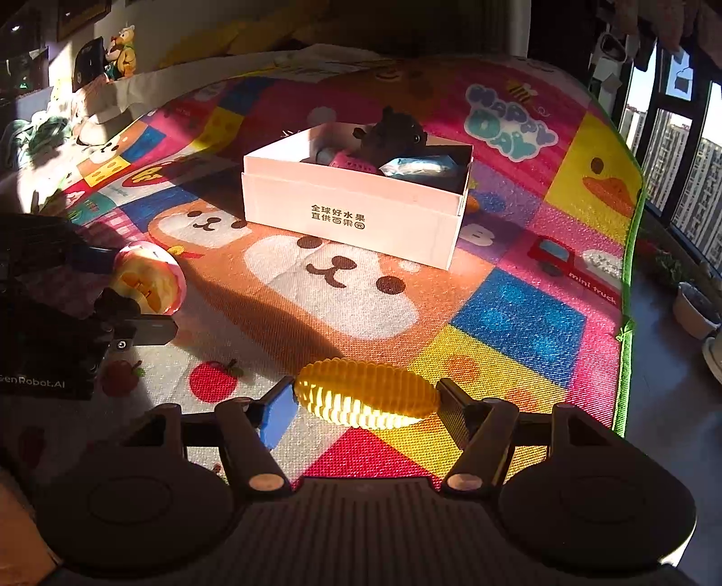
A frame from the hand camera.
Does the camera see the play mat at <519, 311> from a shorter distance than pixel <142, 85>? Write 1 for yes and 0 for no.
1
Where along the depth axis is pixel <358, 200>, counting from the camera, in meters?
0.26 meters
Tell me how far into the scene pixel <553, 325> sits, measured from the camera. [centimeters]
23 centimeters
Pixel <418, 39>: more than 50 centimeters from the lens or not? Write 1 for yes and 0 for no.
1
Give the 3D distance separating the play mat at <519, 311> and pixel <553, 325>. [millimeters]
30 millimeters
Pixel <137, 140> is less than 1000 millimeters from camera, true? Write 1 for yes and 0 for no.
1
